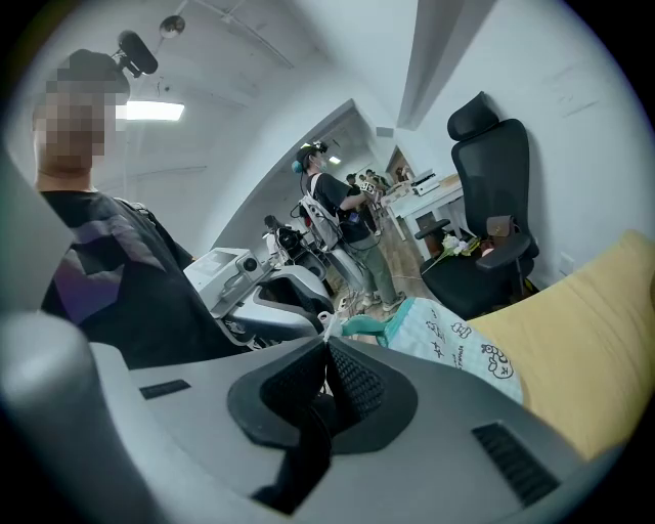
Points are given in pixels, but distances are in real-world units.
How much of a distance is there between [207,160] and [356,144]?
379.7 cm

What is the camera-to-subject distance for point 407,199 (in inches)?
51.85

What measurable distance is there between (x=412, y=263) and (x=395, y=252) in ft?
1.92

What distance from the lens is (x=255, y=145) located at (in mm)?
1973

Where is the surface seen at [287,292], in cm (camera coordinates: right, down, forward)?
(-4.8, 4.0, 19.0)

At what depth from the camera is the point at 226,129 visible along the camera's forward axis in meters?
1.86

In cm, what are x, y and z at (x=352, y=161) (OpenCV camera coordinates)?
(80.1, -292.3, 406.5)

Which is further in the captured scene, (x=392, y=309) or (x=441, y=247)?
(x=392, y=309)

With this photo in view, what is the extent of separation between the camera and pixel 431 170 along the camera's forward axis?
108.3 cm

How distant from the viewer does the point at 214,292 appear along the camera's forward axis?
0.16 m

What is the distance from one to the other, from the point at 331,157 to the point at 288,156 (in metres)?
2.69

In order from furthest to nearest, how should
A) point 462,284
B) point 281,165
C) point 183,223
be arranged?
1. point 183,223
2. point 281,165
3. point 462,284

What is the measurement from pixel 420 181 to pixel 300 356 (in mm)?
1561

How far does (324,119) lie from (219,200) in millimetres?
2422

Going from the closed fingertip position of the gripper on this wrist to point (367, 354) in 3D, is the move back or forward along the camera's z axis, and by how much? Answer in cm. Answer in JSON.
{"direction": "back", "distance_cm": 2.9}

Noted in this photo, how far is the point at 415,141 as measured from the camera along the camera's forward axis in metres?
1.35

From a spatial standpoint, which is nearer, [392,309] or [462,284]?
[462,284]

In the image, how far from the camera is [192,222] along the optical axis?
292.5 centimetres

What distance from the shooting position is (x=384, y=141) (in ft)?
8.43

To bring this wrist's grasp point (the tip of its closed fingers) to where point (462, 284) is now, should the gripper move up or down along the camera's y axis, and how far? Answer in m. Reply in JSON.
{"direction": "down", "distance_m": 0.060}

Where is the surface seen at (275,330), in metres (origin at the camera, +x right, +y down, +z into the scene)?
(-0.044, 0.063, 0.128)

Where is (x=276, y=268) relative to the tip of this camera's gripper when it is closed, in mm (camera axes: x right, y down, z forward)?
(-62, -41, 108)

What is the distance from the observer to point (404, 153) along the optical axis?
5.252 feet

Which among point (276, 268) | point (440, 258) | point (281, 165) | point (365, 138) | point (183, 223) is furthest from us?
point (365, 138)

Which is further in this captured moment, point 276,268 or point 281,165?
point 281,165

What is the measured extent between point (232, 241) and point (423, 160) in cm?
388.4

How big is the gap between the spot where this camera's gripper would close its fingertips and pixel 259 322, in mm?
62
